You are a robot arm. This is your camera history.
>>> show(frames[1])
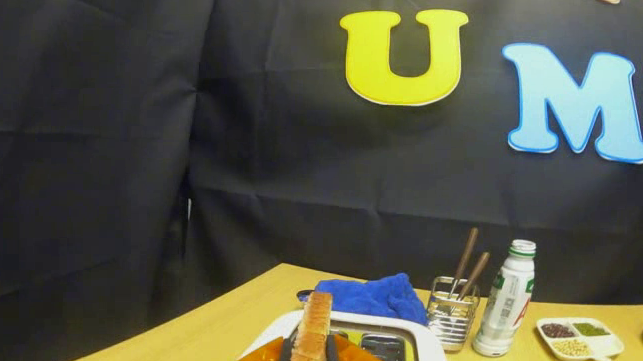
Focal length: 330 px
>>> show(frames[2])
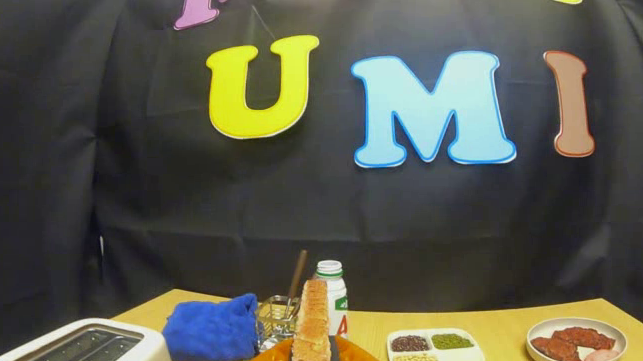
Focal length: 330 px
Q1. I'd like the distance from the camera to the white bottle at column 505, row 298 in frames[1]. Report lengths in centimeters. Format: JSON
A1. {"value_cm": 37.7}

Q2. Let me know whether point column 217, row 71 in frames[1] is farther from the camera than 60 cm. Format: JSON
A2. {"value": true}

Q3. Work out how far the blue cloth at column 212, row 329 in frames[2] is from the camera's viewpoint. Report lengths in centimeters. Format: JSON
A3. {"value_cm": 47.4}

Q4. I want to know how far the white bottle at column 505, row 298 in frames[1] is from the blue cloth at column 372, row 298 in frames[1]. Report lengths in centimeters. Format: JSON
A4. {"value_cm": 21.0}

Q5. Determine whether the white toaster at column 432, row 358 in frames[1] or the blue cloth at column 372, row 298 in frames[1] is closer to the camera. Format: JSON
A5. {"value": "white toaster"}

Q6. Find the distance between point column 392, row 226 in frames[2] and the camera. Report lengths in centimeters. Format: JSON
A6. {"value_cm": 69.2}

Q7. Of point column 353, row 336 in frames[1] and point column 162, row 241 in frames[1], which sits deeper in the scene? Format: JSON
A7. {"value": "point column 162, row 241 in frames[1]"}

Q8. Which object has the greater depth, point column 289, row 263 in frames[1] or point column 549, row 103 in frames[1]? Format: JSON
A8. {"value": "point column 289, row 263 in frames[1]"}

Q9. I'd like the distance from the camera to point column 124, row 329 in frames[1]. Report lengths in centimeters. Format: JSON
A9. {"value_cm": 74.2}

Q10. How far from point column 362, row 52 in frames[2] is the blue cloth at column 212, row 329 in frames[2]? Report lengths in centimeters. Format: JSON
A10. {"value_cm": 74.7}

